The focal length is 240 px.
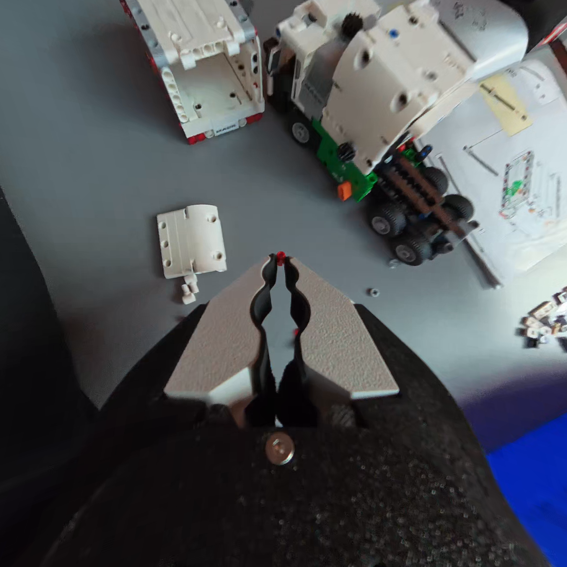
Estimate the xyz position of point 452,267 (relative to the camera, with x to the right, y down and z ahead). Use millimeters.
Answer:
(159, -15, 224)

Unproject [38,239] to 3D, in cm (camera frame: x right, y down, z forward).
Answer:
(-19.7, -3.5, 19.2)

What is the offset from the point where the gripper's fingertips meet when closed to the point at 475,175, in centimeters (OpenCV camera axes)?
(19.0, -9.2, 8.3)

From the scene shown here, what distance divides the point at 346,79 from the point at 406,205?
10.3 centimetres

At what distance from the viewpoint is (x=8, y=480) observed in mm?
149

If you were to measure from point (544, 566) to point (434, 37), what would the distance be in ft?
0.705

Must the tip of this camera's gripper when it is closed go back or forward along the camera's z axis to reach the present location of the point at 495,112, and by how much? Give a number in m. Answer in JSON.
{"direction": "forward", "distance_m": 0.090}

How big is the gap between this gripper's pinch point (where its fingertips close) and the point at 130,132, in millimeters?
190

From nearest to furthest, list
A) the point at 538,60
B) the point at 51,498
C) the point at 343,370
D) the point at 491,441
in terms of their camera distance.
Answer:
the point at 343,370 → the point at 51,498 → the point at 491,441 → the point at 538,60

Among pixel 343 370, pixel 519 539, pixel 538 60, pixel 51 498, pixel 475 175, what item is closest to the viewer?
pixel 519 539

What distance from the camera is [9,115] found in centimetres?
20.3

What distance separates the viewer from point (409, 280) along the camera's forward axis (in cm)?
21.8

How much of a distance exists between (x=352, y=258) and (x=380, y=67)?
0.129m

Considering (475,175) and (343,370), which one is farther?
(475,175)

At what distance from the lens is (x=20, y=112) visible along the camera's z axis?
204mm

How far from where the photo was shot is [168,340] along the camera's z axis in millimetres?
80

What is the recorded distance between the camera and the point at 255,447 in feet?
0.162

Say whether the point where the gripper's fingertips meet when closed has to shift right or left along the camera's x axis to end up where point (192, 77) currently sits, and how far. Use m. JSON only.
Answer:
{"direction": "left", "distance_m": 0.080}

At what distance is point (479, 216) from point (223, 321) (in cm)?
26.8

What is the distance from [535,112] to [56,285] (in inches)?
18.77

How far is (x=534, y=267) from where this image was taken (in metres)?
0.232

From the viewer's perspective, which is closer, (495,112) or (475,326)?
(475,326)

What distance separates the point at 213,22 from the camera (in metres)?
0.163

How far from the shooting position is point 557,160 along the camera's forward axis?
0.246 meters

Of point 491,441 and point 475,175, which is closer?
point 491,441

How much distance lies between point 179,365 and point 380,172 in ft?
0.675

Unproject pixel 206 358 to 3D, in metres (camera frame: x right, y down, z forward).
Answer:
(-0.024, 0.023, 0.073)
